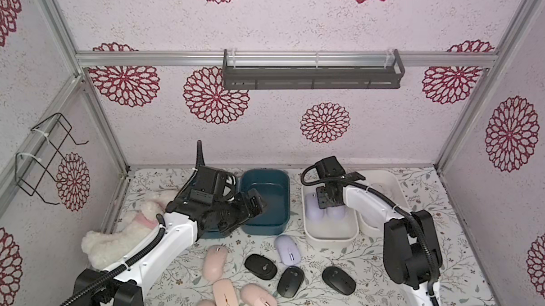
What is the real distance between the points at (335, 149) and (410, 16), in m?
0.48
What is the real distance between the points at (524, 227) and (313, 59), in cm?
72.9
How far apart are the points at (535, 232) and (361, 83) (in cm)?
58.7
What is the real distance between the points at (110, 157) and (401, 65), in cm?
99.2
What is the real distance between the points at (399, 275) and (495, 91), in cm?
73.2
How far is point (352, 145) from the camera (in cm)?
122.4
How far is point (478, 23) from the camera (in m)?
0.89
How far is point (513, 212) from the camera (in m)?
0.94
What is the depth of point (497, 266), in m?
1.00
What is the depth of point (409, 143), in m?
1.22
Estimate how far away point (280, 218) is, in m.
1.05
